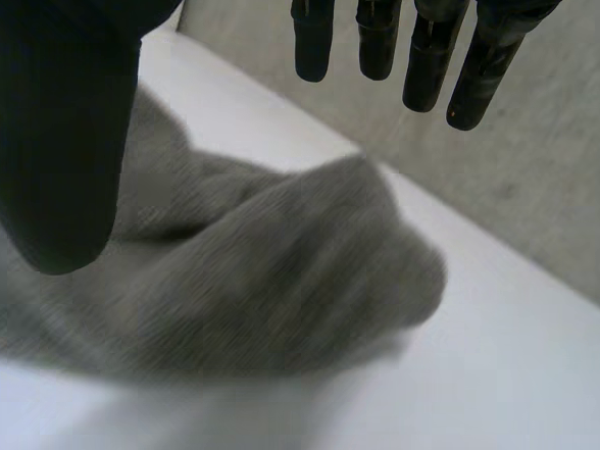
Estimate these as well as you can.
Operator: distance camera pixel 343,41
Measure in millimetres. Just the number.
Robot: 718
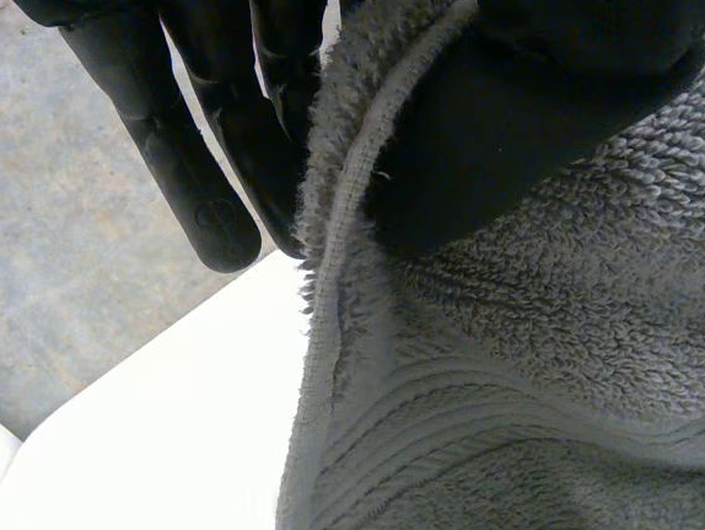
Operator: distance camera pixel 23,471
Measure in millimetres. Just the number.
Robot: 533
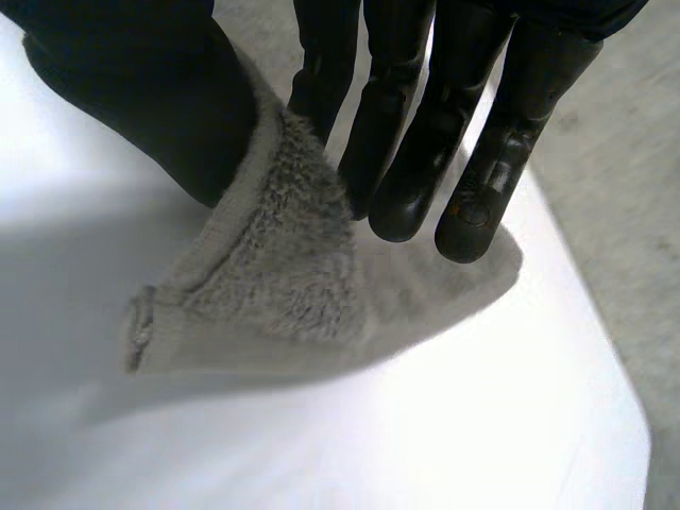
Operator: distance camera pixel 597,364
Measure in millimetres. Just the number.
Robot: 528
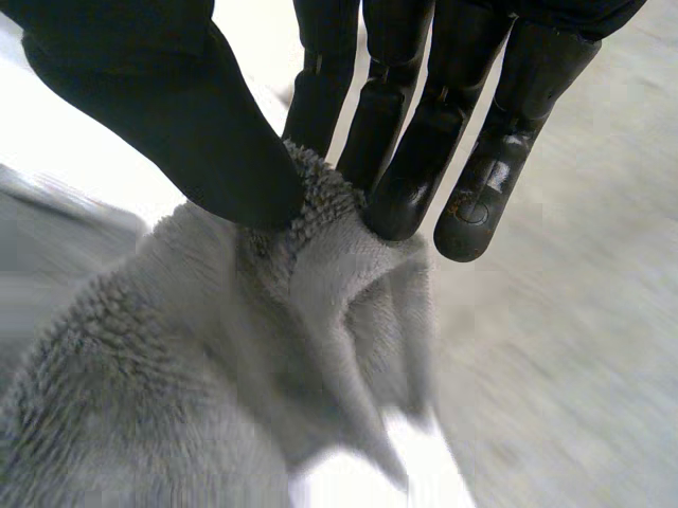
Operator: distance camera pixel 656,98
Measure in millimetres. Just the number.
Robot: 558
